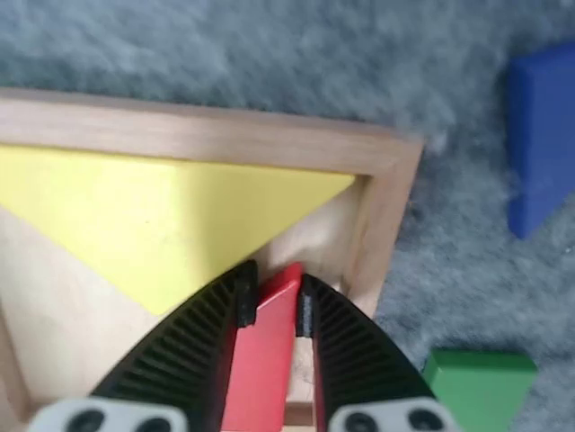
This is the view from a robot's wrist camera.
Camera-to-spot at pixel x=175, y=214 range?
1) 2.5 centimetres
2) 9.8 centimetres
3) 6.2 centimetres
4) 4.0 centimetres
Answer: 2
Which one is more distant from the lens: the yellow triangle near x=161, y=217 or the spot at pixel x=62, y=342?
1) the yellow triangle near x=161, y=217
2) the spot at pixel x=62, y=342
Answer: 2
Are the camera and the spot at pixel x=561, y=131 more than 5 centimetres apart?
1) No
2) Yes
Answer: 2
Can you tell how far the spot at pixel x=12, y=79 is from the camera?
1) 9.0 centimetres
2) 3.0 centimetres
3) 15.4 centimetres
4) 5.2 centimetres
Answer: 1
